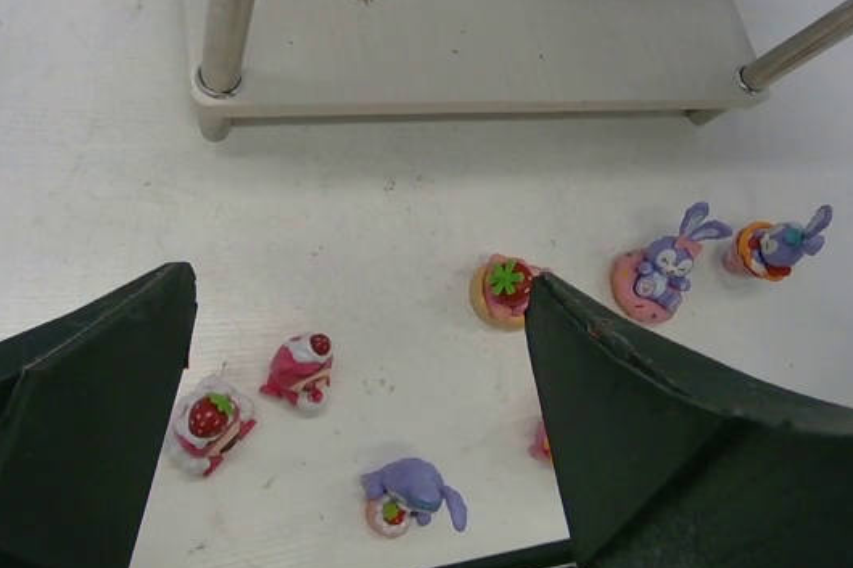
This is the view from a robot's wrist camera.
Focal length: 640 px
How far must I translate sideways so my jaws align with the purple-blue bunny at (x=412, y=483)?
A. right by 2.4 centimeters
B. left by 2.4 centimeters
A
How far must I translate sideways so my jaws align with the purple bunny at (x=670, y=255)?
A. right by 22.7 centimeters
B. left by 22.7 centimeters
A
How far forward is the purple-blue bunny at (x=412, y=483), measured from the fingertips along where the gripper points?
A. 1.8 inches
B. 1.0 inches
B
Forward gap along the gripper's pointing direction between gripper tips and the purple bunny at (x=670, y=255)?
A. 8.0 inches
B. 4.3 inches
A
